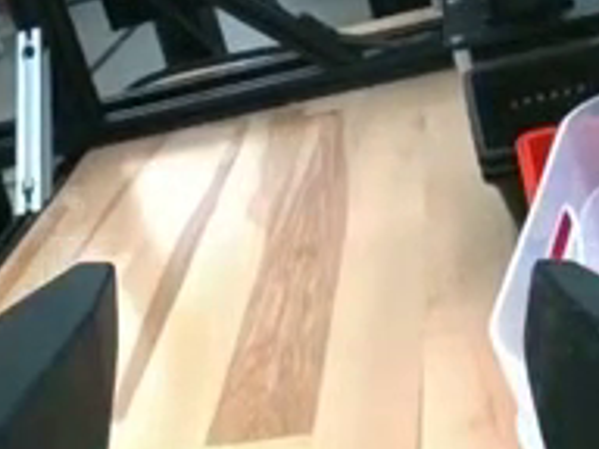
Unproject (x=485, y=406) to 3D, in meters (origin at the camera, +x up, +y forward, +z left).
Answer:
(-0.068, 0.393, -0.068)

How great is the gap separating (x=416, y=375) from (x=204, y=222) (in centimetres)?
22.8

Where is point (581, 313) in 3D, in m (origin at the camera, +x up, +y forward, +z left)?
(-0.008, 0.092, -0.024)

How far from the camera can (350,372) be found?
43.6 centimetres

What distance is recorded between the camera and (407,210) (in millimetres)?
555

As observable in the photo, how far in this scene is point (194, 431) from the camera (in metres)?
0.43

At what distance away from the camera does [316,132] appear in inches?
27.52

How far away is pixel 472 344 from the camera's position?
43.2cm

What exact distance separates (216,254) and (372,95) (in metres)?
0.22

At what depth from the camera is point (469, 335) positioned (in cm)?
43.7

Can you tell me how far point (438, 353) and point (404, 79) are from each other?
13.88 inches

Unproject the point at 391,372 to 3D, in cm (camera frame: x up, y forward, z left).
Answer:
(-6.0, 42.8, -3.7)

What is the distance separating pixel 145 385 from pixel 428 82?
1.132 feet

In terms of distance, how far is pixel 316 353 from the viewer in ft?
1.49

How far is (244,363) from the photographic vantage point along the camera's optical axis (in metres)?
0.47

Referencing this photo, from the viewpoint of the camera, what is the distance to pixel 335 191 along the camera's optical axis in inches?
23.66

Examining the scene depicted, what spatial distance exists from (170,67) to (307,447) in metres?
0.58
